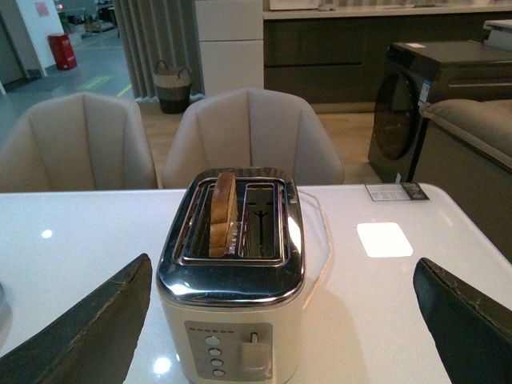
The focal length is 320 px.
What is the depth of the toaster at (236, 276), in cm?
30.9
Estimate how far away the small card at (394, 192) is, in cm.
78.2
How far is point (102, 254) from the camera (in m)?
0.609
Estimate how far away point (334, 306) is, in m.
0.496
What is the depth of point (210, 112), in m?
0.896
